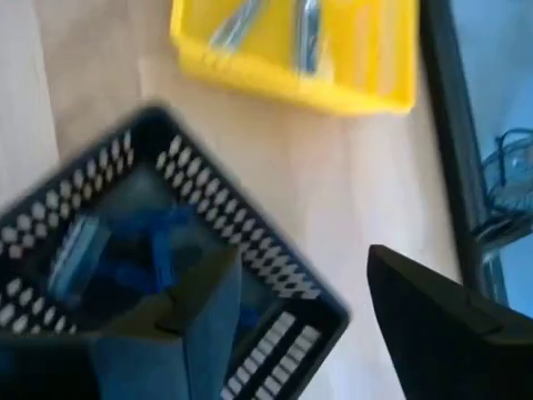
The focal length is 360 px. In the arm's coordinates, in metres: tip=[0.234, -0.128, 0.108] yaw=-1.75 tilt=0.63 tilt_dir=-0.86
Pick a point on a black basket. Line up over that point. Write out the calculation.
Black basket: pixel (147, 167)
Spot straight below the gripper: (207, 249)
Gap right in the image ≈ -0.038 m
Gap up in the image ≈ 0.047 m
Image right, in the arm's axes = (cos(yaw), sin(yaw)) = (cos(-1.75), sin(-1.75)) = (-0.178, -0.984)
Image up, in the arm's axes = (-sin(yaw), cos(yaw)) = (0.984, -0.178)
Move = gap right * image right + gap up * image up = -0.038 * (-0.178, -0.984) + 0.047 * (0.984, -0.178) = (0.053, 0.029) m
New position = tip + move = (0.234, -0.128) + (0.053, 0.029) = (0.287, -0.099) m
Length of the move = sqrt(0.053^2 + 0.029^2) = 0.060 m
Lined up to begin with (within 0.02 m)? 0.060 >= 0.02, so no
